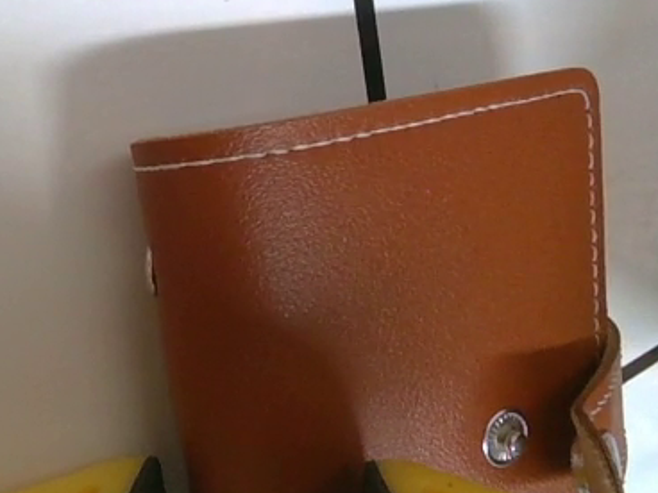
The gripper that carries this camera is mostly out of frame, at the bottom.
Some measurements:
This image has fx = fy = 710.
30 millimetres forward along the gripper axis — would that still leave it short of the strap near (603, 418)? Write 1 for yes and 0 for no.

0

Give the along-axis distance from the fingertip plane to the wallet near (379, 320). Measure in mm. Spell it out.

Seven millimetres.

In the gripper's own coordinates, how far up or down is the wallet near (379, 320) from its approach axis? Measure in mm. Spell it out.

Twenty-two millimetres up.

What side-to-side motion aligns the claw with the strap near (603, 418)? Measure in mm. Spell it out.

Fifty-three millimetres right.

